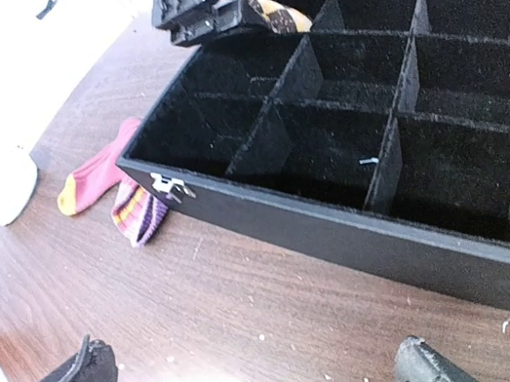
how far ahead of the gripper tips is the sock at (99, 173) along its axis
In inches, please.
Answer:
10.9 in more.
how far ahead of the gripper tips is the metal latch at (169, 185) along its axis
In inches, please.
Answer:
5.1 in more.
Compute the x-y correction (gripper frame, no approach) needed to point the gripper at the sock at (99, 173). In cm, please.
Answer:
Go 17.9 cm left and 4.7 cm down.
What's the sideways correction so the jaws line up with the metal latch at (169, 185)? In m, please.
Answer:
It comes to 0.053 m left.
